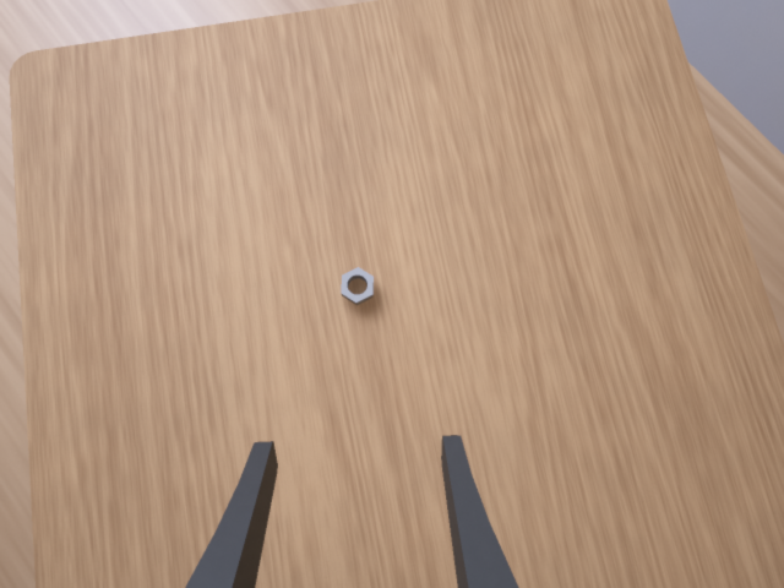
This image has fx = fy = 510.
from the fingertips, is the spot at [341, 72] under 10 centimetres away
Write 1 for yes and 0 for no.
0
sideways + vertical offset from gripper axis to the nut
Left: 0.5 centimetres; up: 0.4 centimetres
How far forward is the nut, measured from the fingertips along where the gripper points?
11.4 centimetres
Compute the distance along the gripper's forward axis from the finger tips to the spot at [277, 150].
16.6 centimetres
how far forward along the gripper's pointing direction is the spot at [766, 422] relative to the finger tips
7.0 centimetres
Is my end effector aligned on the spot at [277, 150] inside 5 centimetres? Write 1 for yes and 0 for no.
0
Should the jaws be shifted right to match up with the spot at [766, 422]? Write 1 for yes and 0 for no.
1
